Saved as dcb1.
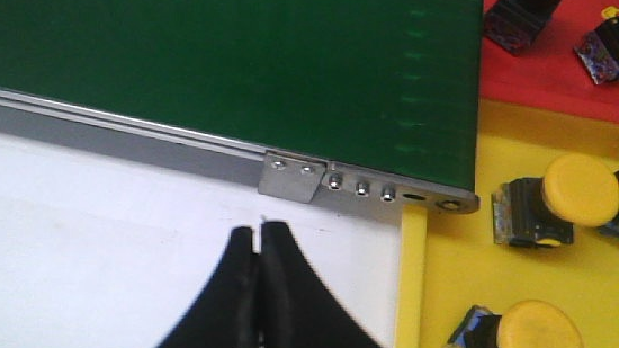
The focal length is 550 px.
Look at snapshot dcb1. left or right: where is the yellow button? Right
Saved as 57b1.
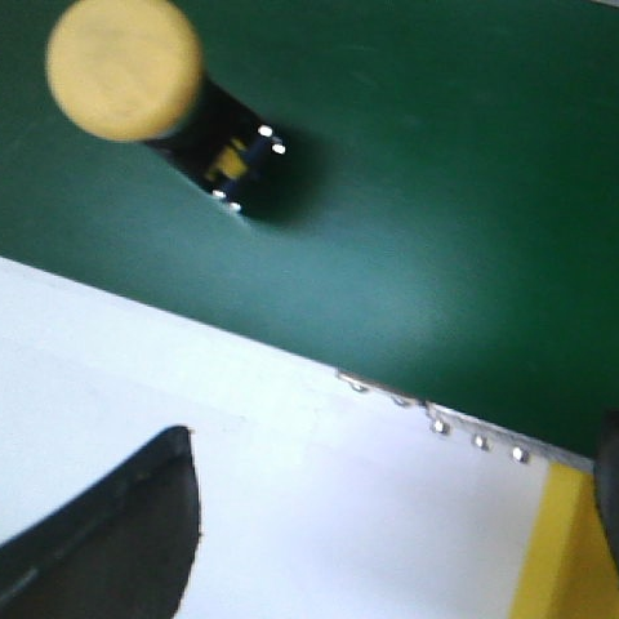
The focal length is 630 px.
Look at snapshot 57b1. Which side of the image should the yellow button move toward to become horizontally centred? Right
